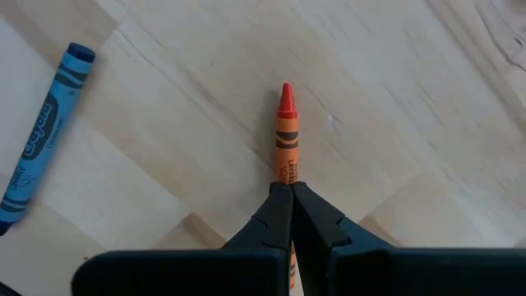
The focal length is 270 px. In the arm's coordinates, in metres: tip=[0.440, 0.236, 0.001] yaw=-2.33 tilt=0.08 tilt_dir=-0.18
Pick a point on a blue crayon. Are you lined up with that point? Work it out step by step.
Blue crayon: pixel (41, 140)
Going straight down, the gripper lands at: (292, 188)
Error right in the picture ≈ -0.095 m
Error up in the picture ≈ 0.023 m
Picture right, in the arm's axes = (cos(yaw), sin(yaw)) = (cos(-2.33), sin(-2.33)) = (-0.688, -0.725)
Picture up, in the arm's axes = (-sin(yaw), cos(yaw)) = (0.725, -0.688)
Move = error right * picture right + error up * picture up = -0.095 * (-0.688, -0.725) + 0.023 * (0.725, -0.688) = (0.082, 0.053) m
New position = tip + move = (0.440, 0.236) + (0.082, 0.053) = (0.522, 0.289) m
Length of the move = sqrt(0.082^2 + 0.053^2) = 0.098 m
Lined up (within 0.02 m)? 0.098 >= 0.02, so no
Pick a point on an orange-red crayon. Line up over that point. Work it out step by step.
Orange-red crayon: pixel (285, 140)
Going straight down, the gripper lands at: (292, 188)
Error right in the picture ≈ -0.004 m
Error up in the picture ≈ 0.023 m
Picture right, in the arm's axes = (cos(yaw), sin(yaw)) = (cos(-2.33), sin(-2.33)) = (-0.688, -0.725)
Picture up, in the arm's axes = (-sin(yaw), cos(yaw)) = (0.725, -0.688)
Move = error right * picture right + error up * picture up = -0.004 * (-0.688, -0.725) + 0.023 * (0.725, -0.688) = (0.019, -0.013) m
New position = tip + move = (0.440, 0.236) + (0.019, -0.013) = (0.459, 0.223) m
Length of the move = sqrt(0.019^2 + (-0.013)^2) = 0.023 m
Lined up before moving (within 0.02 m)? 0.023 >= 0.02, so no
